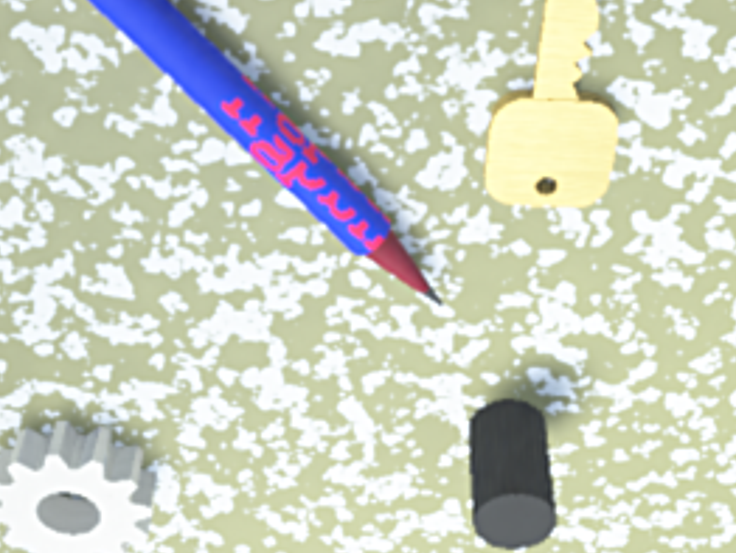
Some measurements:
Report the point-to-point distance between the gear at (68, 517) and the key at (554, 116).
A) 72 mm B) 135 mm
Answer: B
What's the depth of the cap at (509, 475) in this frame?
A) 250 mm B) 459 mm
Answer: A
Determine the distance from the point at (375, 209) to the cap at (509, 475).
A) 98 mm B) 167 mm C) 57 mm
Answer: C
ok so the key at (554, 116) and the gear at (68, 517), which one is further away from the camera in this shot
A) the gear B) the key
Answer: A
What's the 3D distance the point at (209, 534) to the point at (478, 18)?
A) 89 mm B) 135 mm
Answer: B
Please tell me whether the point at (209, 534) or the point at (375, 209) is farther from the camera.
A) the point at (375, 209) B) the point at (209, 534)
Answer: B
For the point at (234, 338) and the point at (478, 18), which is farther from the camera?
A) the point at (478, 18) B) the point at (234, 338)
Answer: B
Give me the depth of the point at (625, 96).
A) 223 mm B) 322 mm C) 466 mm D) 154 mm
Answer: A
